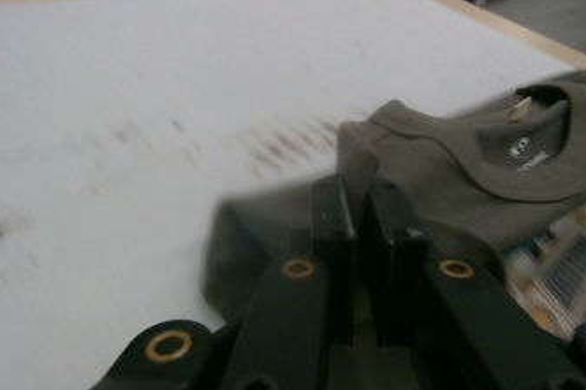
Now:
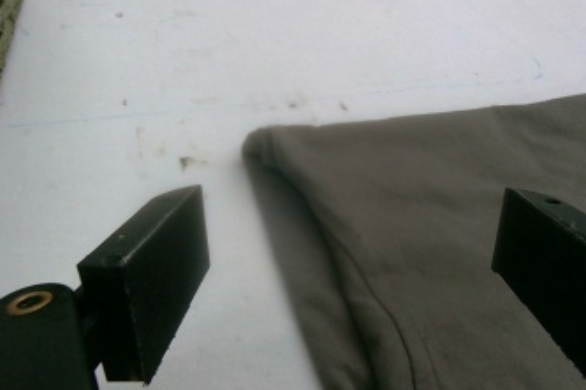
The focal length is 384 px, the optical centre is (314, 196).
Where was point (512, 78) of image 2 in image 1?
[339, 62]
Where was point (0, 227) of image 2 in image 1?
out of view
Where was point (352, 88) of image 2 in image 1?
[185, 105]
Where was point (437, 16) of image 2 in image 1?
[260, 19]
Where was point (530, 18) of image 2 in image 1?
[346, 6]
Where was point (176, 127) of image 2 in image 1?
out of view
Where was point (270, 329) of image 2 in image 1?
hidden
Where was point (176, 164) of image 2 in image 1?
out of view
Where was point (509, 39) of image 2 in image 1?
[331, 28]
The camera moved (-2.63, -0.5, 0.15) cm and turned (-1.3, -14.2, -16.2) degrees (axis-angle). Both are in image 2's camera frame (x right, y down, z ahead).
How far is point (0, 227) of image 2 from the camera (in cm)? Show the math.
Match in image 1: out of view, so can't triangulate
Depth ~ 15.3 cm
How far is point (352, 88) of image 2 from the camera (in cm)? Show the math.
Match in image 1: (185, 105)
Lens distortion: small
Corrected for the turn = (185, 105) rotated by (1.3, 14.2, 16.2) degrees = (313, 82)
Shift in x = 313 - 352 = -39 px
Pixels from centre = 313 - 314 = -1 px
Depth = (focal length * move right - pixels from centre * move ahead) / shift = (384 * (-2.63) - (-1) * 0.15) / (-39) = (-1009.92 - (-0.15)) / (-39) = -1009.77 / (-39) = 25.9 cm
